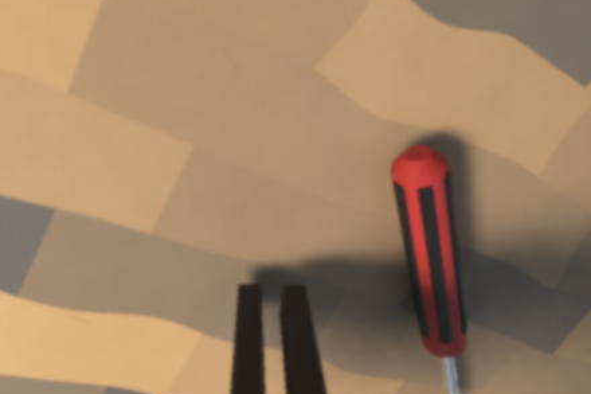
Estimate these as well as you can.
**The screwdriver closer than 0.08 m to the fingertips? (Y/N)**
Y

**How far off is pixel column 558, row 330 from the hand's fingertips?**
0.115 m

